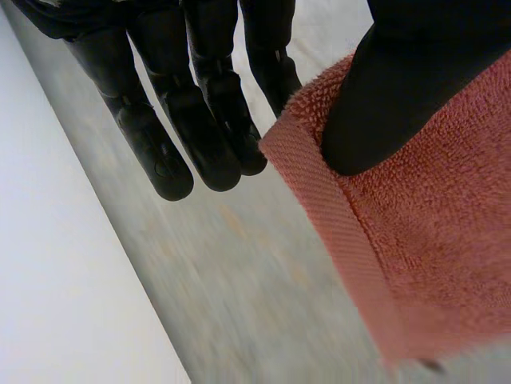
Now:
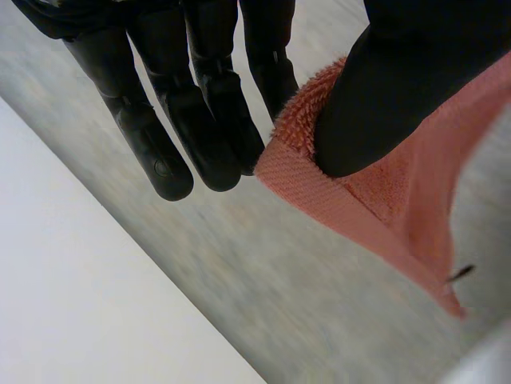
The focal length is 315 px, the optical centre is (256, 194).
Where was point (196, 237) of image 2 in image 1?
[218, 329]
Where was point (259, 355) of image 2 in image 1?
out of view
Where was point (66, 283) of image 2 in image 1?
[88, 355]
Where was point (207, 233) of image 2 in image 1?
[229, 327]
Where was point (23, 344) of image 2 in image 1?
out of view
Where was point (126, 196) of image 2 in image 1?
[161, 272]
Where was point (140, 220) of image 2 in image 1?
[168, 298]
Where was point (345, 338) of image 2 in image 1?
out of view
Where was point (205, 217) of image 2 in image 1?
[231, 311]
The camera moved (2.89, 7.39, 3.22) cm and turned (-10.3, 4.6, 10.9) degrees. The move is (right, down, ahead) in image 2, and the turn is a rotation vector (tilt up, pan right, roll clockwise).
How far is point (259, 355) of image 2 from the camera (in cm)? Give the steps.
Match in image 1: out of view, so can't triangulate
Estimated depth ≈ 52.1 cm
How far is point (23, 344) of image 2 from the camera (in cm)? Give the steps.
Match in image 1: out of view, so can't triangulate
Estimated depth ≈ 38.9 cm
